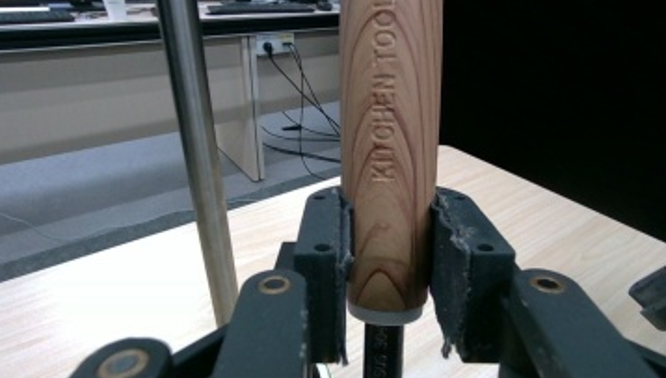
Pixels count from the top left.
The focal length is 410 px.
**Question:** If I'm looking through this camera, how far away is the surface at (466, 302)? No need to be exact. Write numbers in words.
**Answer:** seventy-seven millimetres

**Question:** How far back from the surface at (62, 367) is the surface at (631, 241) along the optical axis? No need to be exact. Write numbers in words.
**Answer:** one hundred eighty-one millimetres

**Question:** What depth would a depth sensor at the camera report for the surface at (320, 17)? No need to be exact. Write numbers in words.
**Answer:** one thousand six hundred ninety-three millimetres

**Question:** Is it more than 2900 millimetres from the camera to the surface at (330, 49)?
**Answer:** no

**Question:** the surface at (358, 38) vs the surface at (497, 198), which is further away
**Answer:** the surface at (497, 198)

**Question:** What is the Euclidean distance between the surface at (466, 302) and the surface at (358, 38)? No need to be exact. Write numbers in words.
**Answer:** sixty-four millimetres

